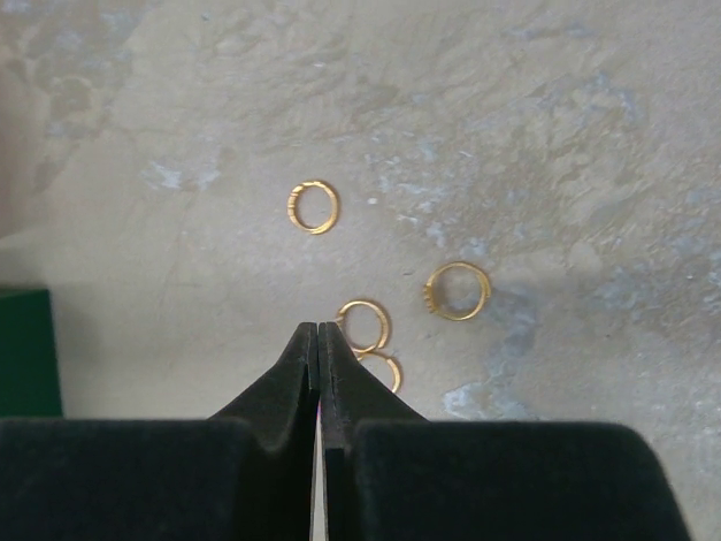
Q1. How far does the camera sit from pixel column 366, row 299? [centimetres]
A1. Approx. 20.1 cm.

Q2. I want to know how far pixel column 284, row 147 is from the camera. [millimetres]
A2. Approx. 206 mm.

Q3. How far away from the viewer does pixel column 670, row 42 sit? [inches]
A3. Approx. 6.3 in.

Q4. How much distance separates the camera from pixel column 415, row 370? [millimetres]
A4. Approx. 197 mm.

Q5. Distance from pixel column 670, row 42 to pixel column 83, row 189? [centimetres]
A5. Approx. 25.2 cm.

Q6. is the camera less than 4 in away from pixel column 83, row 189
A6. No.

